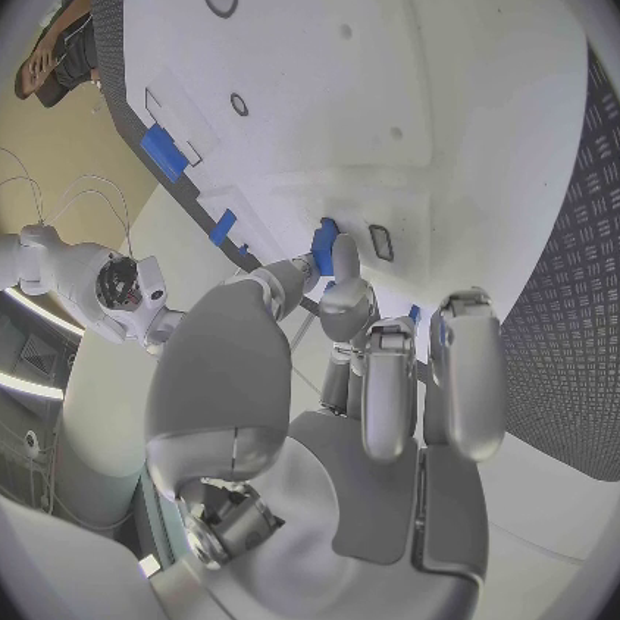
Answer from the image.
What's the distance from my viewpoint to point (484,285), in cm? 7.9 cm
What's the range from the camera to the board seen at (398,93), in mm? 42 mm
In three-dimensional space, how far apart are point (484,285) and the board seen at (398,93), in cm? 8.5 cm
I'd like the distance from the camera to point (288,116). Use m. 0.073 m
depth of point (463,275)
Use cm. 8.6 cm
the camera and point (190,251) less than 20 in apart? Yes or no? no
